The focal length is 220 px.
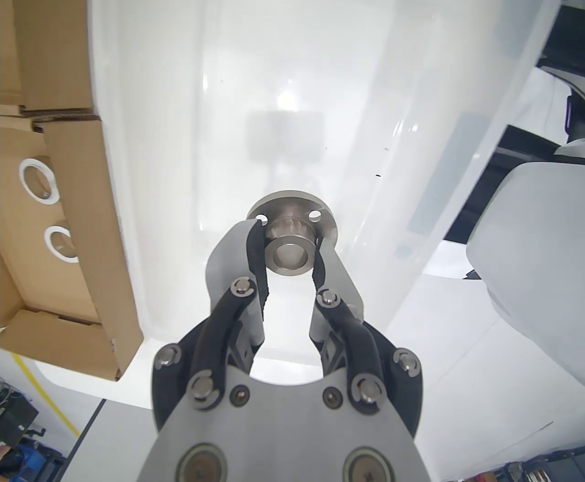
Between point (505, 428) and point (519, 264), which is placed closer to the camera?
point (519, 264)

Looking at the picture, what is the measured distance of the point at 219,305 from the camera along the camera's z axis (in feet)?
0.271

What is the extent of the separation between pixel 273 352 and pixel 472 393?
193.2 centimetres

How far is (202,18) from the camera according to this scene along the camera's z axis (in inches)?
6.05

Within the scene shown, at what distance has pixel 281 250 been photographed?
0.134 metres

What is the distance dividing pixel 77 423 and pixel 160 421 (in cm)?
359.4

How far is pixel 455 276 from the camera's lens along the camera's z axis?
70.3cm

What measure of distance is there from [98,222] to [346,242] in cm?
25.6

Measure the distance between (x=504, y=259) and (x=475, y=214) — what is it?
8.6 cm

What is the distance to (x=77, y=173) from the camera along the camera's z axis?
17.5 centimetres

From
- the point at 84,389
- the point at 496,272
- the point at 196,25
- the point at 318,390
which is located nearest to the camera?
the point at 318,390

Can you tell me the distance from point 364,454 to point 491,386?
2.183 m

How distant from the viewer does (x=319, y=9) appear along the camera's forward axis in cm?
14.9

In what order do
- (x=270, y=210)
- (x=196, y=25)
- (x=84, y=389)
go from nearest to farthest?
(x=270, y=210) → (x=196, y=25) → (x=84, y=389)

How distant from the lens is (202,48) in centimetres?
16.4

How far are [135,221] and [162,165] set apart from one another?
75 mm

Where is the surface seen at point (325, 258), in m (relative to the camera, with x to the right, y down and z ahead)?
(0.021, 0.008, 0.112)

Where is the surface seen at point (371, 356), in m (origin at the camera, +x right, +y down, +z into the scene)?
(0.028, 0.036, 0.069)

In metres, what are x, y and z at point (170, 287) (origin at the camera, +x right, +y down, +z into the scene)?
(-0.150, 0.057, 0.285)

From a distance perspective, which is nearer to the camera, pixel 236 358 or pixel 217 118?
pixel 236 358

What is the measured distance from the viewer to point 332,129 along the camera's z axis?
7.43 inches

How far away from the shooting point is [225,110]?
0.185 metres
